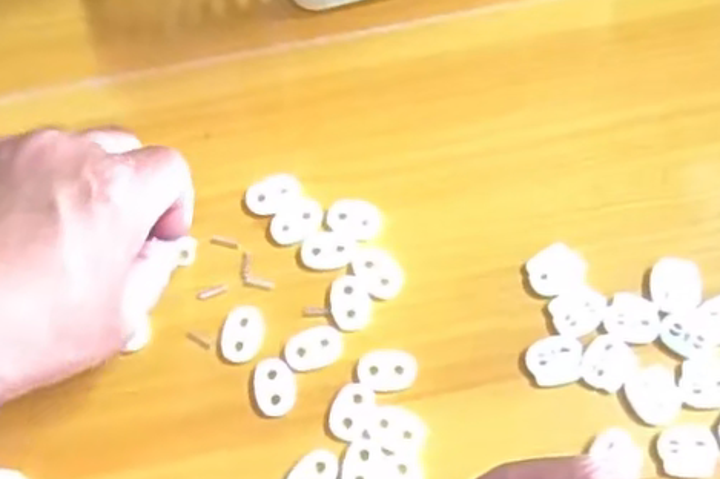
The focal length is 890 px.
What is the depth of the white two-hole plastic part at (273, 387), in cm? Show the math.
Endpoints: (273, 357), (273, 418)
Real size ≈ 2.4 cm
Size in pixels = 418 - 357 = 61 px
Distance from the camera = focal length * real size / size in pixels = 890 * 2.4 / 61 = 35.0 cm
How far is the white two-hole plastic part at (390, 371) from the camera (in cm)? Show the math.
Endpoints: (355, 371), (417, 371)
Real size ≈ 2.5 cm
Size in pixels = 417 - 355 = 62 px
Distance from the camera = focal length * real size / size in pixels = 890 * 2.5 / 62 = 35.9 cm
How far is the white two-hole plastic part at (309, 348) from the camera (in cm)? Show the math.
Endpoints: (284, 348), (342, 348)
Real size ≈ 2.4 cm
Size in pixels = 342 - 284 = 58 px
Distance from the camera = focal length * real size / size in pixels = 890 * 2.4 / 58 = 36.8 cm
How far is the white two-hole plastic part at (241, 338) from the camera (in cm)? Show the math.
Endpoints: (241, 306), (241, 363)
Real size ≈ 2.4 cm
Size in pixels = 363 - 306 = 57 px
Distance from the camera = focal length * real size / size in pixels = 890 * 2.4 / 57 = 37.5 cm
